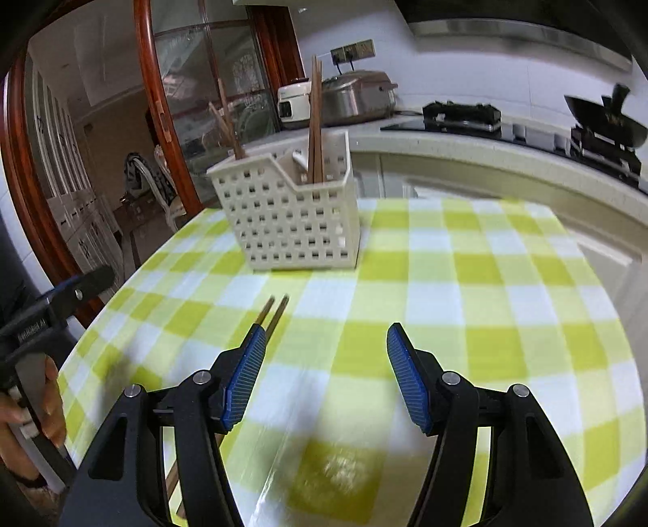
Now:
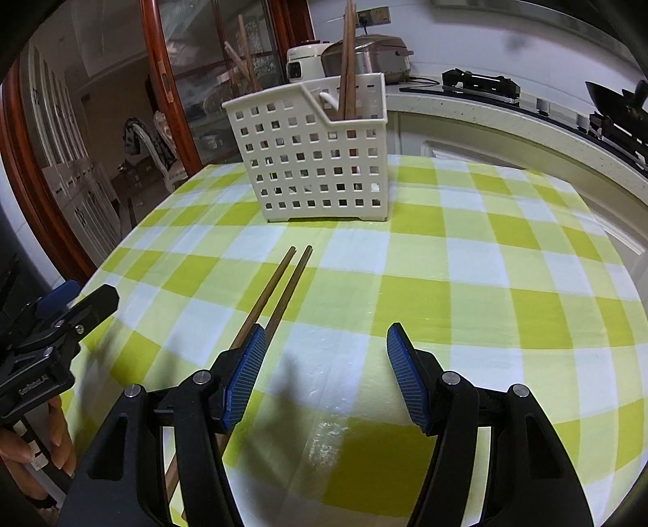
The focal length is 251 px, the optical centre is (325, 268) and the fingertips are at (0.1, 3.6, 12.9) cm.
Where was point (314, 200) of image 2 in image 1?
[291, 253]
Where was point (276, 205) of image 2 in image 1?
[259, 258]
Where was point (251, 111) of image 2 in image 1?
[231, 177]
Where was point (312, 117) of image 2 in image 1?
[281, 183]
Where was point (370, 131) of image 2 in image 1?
[332, 193]
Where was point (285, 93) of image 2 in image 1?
[258, 163]
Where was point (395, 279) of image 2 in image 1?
[358, 324]
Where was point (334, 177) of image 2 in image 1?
[305, 234]
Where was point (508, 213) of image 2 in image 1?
[475, 251]
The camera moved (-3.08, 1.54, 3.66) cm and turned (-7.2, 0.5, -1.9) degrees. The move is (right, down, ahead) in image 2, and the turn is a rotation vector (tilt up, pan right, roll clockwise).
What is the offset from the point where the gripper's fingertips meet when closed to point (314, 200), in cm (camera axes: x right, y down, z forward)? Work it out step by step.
Match in image 1: (291, 253)
Lens distortion: small
Corrected for the turn = (291, 253) rotated by (7.2, -0.5, 1.9) degrees = (289, 220)
Parallax in x = 289 - 314 = -25 px
Pixels from centre = 289 - 325 = -36 px
Depth = (focal length × move right - pixels from centre × move ahead) / parallax = (251 × (-3.08) - (-36) × 3.66) / (-25) = (-773.08 - (-131.76)) / (-25) = -641.32 / (-25) = 25.7 cm
Right of the camera ≈ -1.2 cm
Down from the camera ≈ -7.1 cm
From the fingertips = (right, down, depth) - fingertips = (-1.2, -7.1, 25.7) - (0.1, 3.6, 12.9) = (-1.3, -10.7, 12.8) cm
Between the fingers? no
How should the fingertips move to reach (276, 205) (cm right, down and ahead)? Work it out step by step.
Match in image 1: (259, 258)
Lens distortion: small
Corrected for the turn = (259, 258) rotated by (7.2, -0.5, 1.9) degrees = (257, 224)
Parallax in x = 257 - 276 = -19 px
Pixels from centre = 257 - 325 = -68 px
Depth = (focal length × move right - pixels from centre × move ahead) / parallax = (251 × (-3.08) - (-68) × 3.66) / (-19) = (-773.08 - (-248.88)) / (-19) = -524.2 / (-19) = 27.6 cm
Right of the camera ≈ -5.6 cm
Down from the camera ≈ -7.1 cm
From the fingertips = (right, down, depth) - fingertips = (-5.6, -7.1, 27.6) - (0.1, 3.6, 12.9) = (-5.7, -10.7, 14.7) cm
Between the fingers? no
